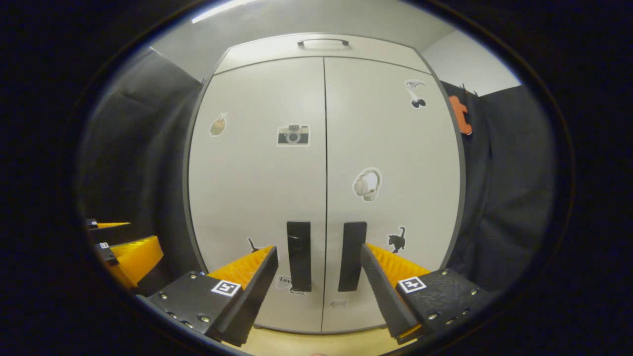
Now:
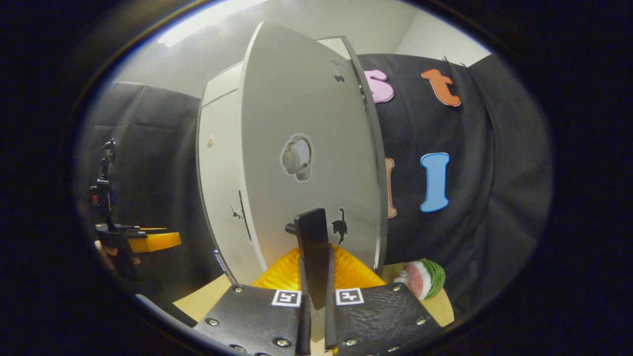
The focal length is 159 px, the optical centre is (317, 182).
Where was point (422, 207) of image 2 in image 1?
hidden
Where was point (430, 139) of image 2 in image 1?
hidden
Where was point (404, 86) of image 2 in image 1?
hidden
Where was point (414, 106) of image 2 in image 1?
hidden
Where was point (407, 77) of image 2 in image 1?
hidden
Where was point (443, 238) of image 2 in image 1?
hidden
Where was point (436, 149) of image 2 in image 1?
hidden
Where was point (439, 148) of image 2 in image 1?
hidden
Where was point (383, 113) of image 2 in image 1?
hidden
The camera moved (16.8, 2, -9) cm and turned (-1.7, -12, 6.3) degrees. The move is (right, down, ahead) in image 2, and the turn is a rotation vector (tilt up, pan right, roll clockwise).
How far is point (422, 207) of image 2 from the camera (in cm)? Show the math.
Match in image 1: hidden, so can't triangulate
Depth by eye ~ 60.9 cm
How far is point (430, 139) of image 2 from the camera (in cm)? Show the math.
Match in image 1: hidden, so can't triangulate
Depth by eye ~ 52.3 cm
